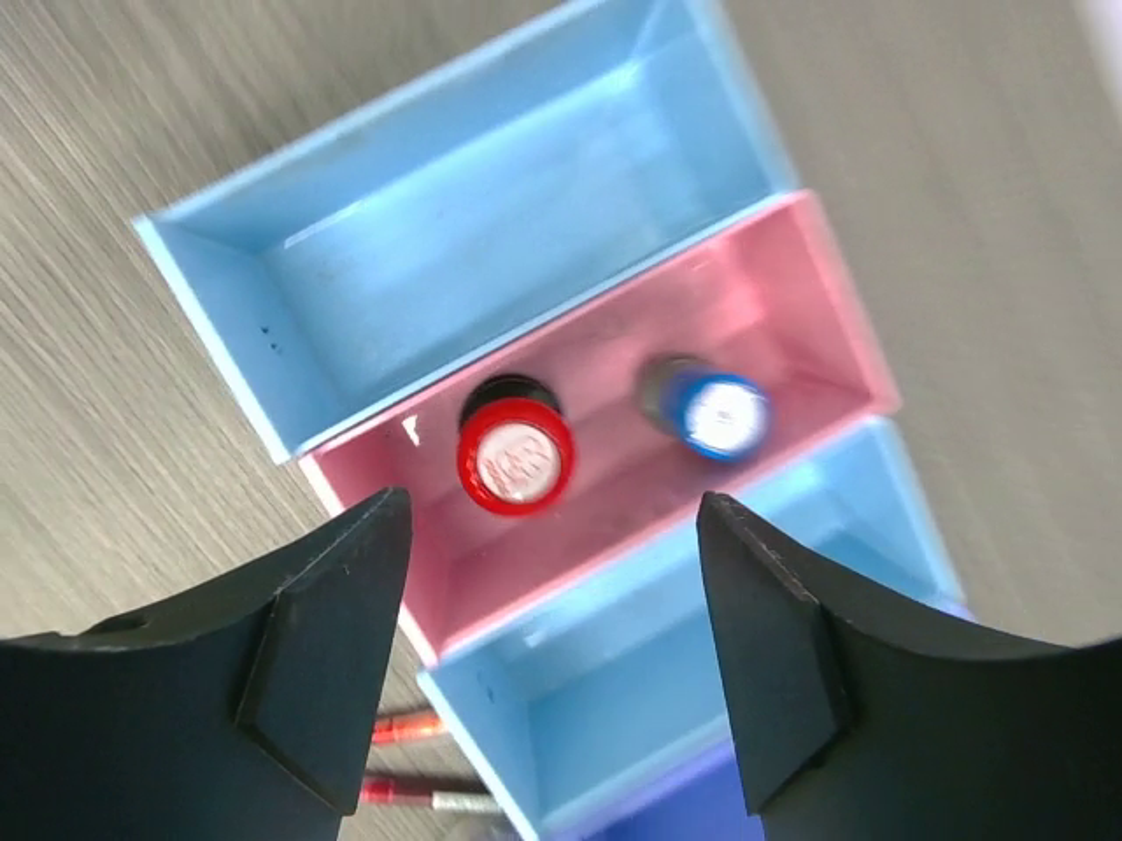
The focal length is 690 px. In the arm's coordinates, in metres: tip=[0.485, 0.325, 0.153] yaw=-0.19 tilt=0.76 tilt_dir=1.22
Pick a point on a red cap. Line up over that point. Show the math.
Red cap: pixel (516, 454)
Where the gripper would land: (529, 461)
Offset right in the picture ≈ -0.004 m
Offset up in the picture ≈ 0.002 m
Picture right, in the arm's axes = (cos(yaw), sin(yaw)) = (cos(-0.19), sin(-0.19)) = (0.982, -0.189)
Picture up, in the arm's axes = (-sin(yaw), cos(yaw)) = (0.189, 0.982)
Move = offset right × picture right + offset up × picture up = -0.004 × (0.982, -0.189) + 0.002 × (0.189, 0.982) = (-0.004, 0.003) m
New position = tip + move = (0.485, 0.325) + (-0.004, 0.003) = (0.481, 0.328) m
Distance to move = √((-0.004)² + 0.003²) = 0.005 m
Lined up already (within 0.02 m)? 0.005 < 0.02, so yes
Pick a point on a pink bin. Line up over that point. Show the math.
Pink bin: pixel (758, 302)
Where the gripper would land: (529, 461)
Offset right in the picture ≈ 0.098 m
Offset up in the picture ≈ 0.049 m
Picture right, in the arm's axes = (cos(yaw), sin(yaw)) = (cos(-0.19), sin(-0.19)) = (0.982, -0.189)
Picture up, in the arm's axes = (-sin(yaw), cos(yaw)) = (0.189, 0.982)
Move = offset right × picture right + offset up × picture up = 0.098 × (0.982, -0.189) + 0.049 × (0.189, 0.982) = (0.105, 0.030) m
New position = tip + move = (0.485, 0.325) + (0.105, 0.030) = (0.590, 0.355) m
Distance to move = √(0.105² + 0.030²) = 0.109 m
Lined up already (within 0.02 m)? 0.109 ≥ 0.02, so no
